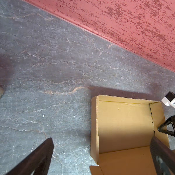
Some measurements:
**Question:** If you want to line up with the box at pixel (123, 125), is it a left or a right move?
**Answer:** Right.

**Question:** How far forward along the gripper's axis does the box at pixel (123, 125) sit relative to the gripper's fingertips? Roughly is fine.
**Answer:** 20 centimeters.

